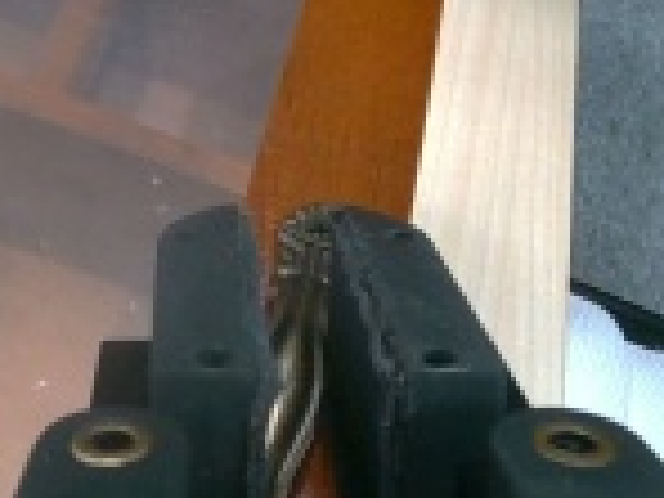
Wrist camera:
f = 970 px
How far away does the surface at x=42, y=320 sit from the point where this was shot?
(A) 3.2 in
(B) 10.9 in
(C) 5.9 in
(D) 1.7 in
C
What's the range from the camera to the surface at x=513, y=473?
(A) 5.7 in
(B) 1.4 in
(C) 11.6 in
(D) 2.8 in
D
Which of the surface at x=244, y=397 and the surface at x=563, y=11 is at the front, depth-wise?
(A) the surface at x=244, y=397
(B) the surface at x=563, y=11
A
